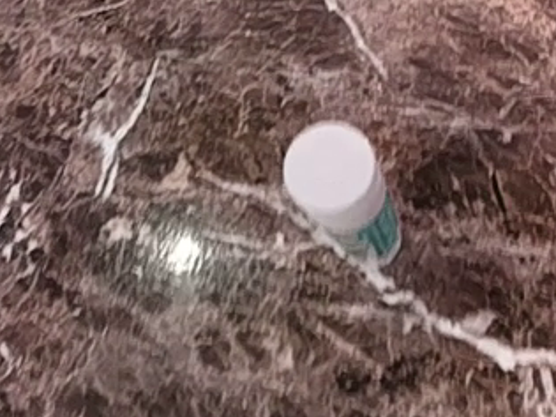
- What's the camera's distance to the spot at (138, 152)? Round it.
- 27 cm
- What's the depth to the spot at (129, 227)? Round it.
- 26 cm
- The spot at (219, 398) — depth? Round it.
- 23 cm
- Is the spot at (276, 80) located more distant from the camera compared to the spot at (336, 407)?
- yes
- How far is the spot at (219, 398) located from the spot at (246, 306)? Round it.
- 4 cm
